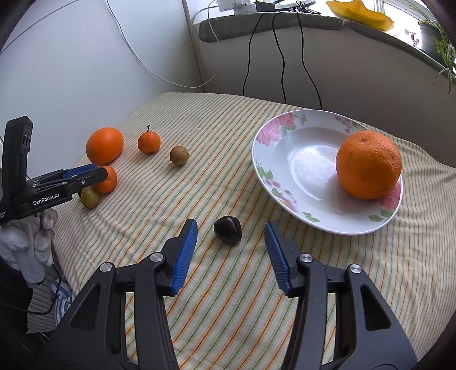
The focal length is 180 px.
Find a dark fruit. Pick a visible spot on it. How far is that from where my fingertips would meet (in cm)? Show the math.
Where the fingertips would meet: pixel (230, 227), depth ≈ 12.9 cm
Dark fruit: pixel (227, 228), depth ≈ 13.6 cm
Ahead = object depth - fingertip depth = 13.6 - 12.9 = 0.7 cm
Right of the fingertips ≈ -0.2 cm
Down from the fingertips ≈ 0.2 cm
Distance = √(ahead² + right² + down²) = √(0.7² + (-0.2)² + 0.2²) = 0.8 cm
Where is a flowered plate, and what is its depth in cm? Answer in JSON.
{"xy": [295, 148], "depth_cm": 20.1}
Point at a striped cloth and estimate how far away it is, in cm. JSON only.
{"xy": [230, 318], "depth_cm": 10.3}
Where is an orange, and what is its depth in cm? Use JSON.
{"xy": [105, 144], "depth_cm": 23.3}
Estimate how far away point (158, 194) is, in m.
0.20
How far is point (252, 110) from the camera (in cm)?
28.9
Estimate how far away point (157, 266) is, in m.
0.07
